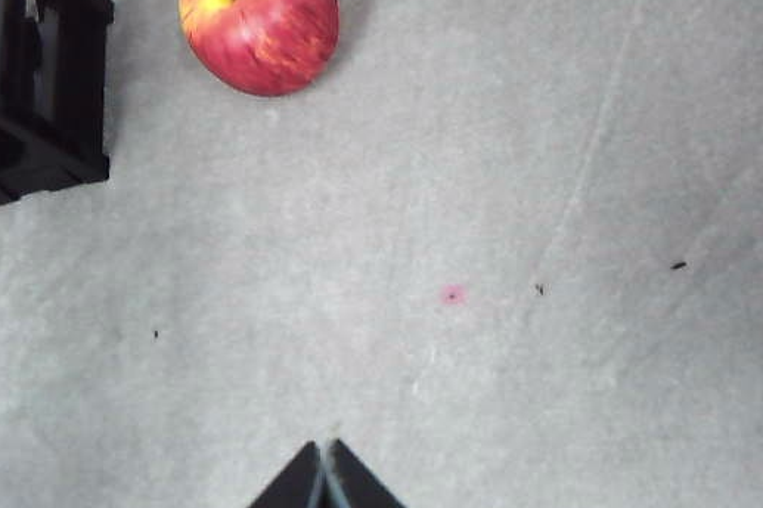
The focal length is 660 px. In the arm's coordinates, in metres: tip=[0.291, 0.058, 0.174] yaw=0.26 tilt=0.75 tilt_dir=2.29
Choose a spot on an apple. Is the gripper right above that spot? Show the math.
Apple: at (264, 31)
Spot straight below the gripper: (471, 496)
Error right in the image ≈ -0.069 m
Error up in the image ≈ 0.197 m
Image right, in the arm's axes = (cos(yaw), sin(yaw)) = (cos(0.26), sin(0.26)) = (0.966, 0.257)
Image up, in the arm's axes = (-sin(yaw), cos(yaw)) = (-0.257, 0.966)
Move = error right * image right + error up * image up = -0.069 * (0.966, 0.257) + 0.197 * (-0.257, 0.966) = (-0.117, 0.173) m
Target = tip + move = (0.291, 0.058) + (-0.117, 0.173) = (0.174, 0.231) m
Length of the move = sqrt((-0.117)^2 + 0.173^2) = 0.209 m
Lined up (within 0.02 m)? 0.209 >= 0.02, so no
